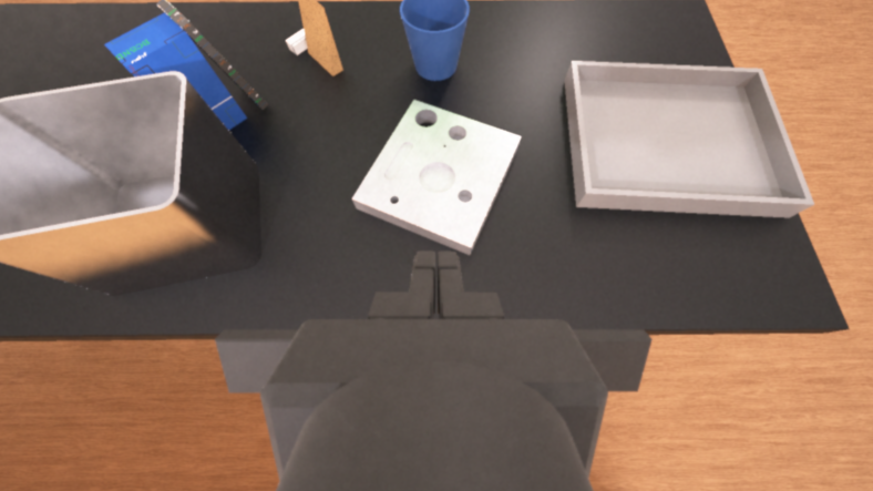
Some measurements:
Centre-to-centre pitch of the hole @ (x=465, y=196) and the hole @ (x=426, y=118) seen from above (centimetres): 12.6
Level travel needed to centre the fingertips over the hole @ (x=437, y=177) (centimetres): 18.8
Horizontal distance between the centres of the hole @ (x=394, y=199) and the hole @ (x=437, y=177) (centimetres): 5.9
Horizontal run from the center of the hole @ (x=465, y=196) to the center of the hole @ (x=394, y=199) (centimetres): 8.3
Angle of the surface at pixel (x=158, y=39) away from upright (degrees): 90
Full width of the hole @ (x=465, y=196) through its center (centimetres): 1.8
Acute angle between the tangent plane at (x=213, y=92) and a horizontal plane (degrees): 90
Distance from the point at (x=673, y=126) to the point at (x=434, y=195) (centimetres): 33.9
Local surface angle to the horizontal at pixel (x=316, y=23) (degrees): 79
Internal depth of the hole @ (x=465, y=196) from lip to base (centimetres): 1.5
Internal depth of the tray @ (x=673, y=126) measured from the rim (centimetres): 2.5
